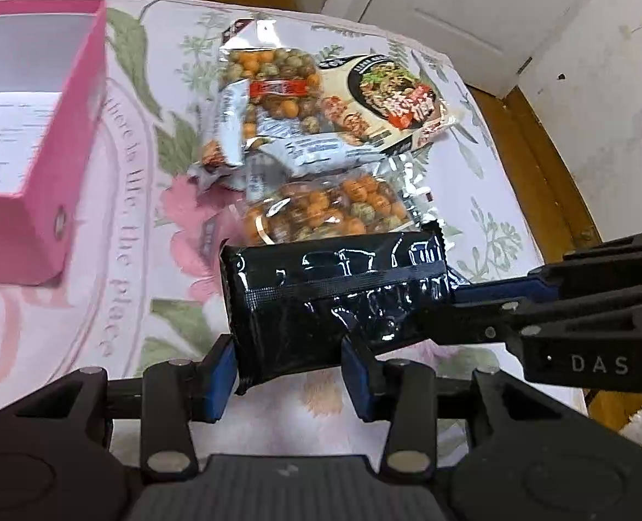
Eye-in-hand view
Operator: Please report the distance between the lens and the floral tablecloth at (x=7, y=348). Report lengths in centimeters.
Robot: Around 20.7 centimeters.
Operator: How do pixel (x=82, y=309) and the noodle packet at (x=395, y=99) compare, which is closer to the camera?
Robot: Pixel (x=82, y=309).
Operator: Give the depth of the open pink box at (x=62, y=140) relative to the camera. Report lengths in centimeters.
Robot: Around 20.5 centimeters.
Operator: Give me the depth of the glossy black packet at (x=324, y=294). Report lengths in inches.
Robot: Around 6.4 inches.
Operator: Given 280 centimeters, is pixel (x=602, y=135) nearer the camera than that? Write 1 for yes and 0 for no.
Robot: 1
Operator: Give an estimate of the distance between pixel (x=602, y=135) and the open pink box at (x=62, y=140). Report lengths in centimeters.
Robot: Around 170.9 centimeters.
